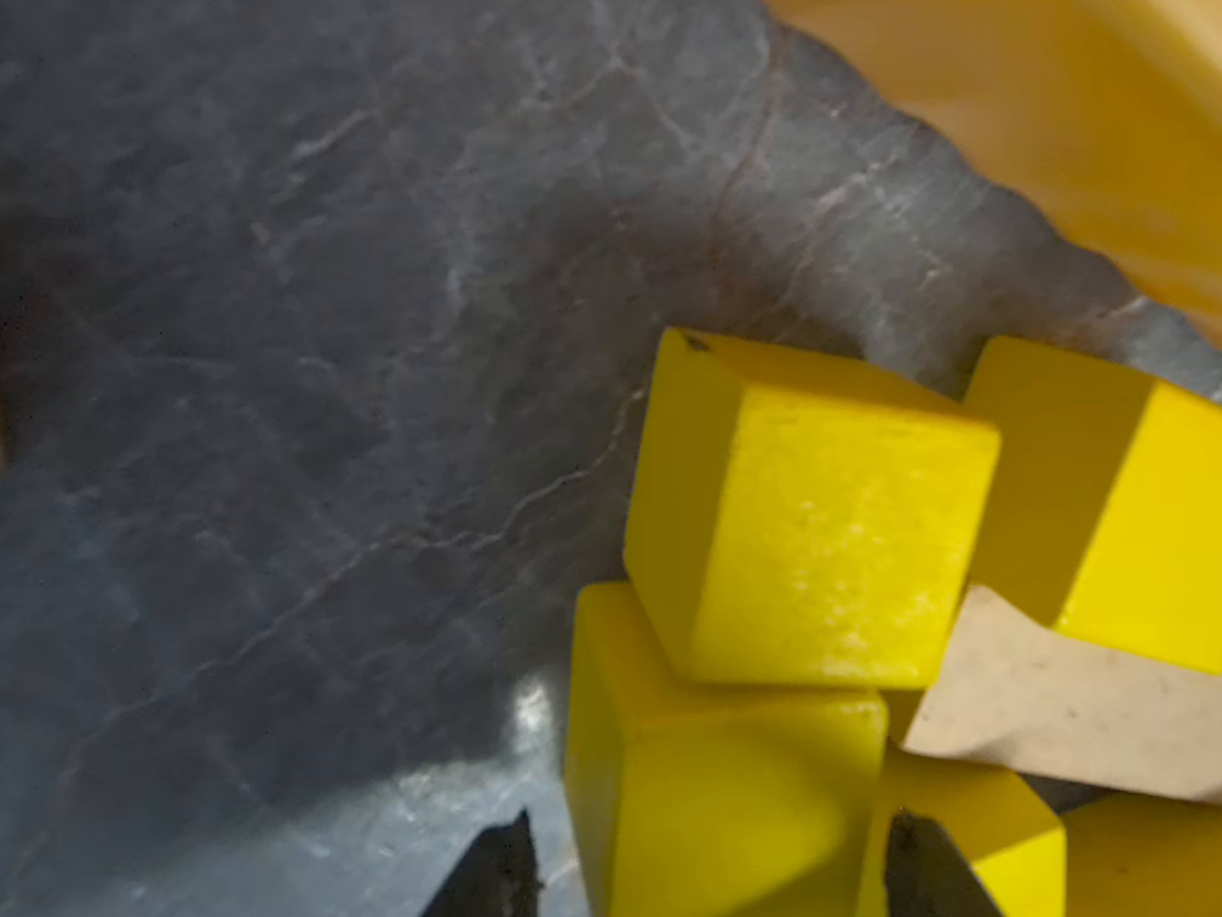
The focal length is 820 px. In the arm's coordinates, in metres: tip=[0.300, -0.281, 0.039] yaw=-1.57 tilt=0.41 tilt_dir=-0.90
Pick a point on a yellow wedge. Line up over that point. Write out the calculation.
Yellow wedge: pixel (704, 865)
Going straight down, the gripper lands at: (694, 871)
Error right in the picture ≈ -0.002 m
Error up in the picture ≈ 0.008 m
Picture right, in the arm's axes = (cos(yaw), sin(yaw)) = (cos(-1.57), sin(-1.57)) = (0.001, -1.000)
Picture up, in the arm's axes = (-sin(yaw), cos(yaw)) = (1.000, 0.001)
Move = error right * picture right + error up * picture up = -0.002 * (0.001, -1.000) + 0.008 * (1.000, 0.001) = (0.008, 0.002) m
Target = tip + move = (0.300, -0.281) + (0.008, 0.002) = (0.308, -0.279) m
Distance to move = sqrt(0.008^2 + 0.002^2) = 0.008 m
Already lined up (within 0.02 m)? 0.008 < 0.02, so yes
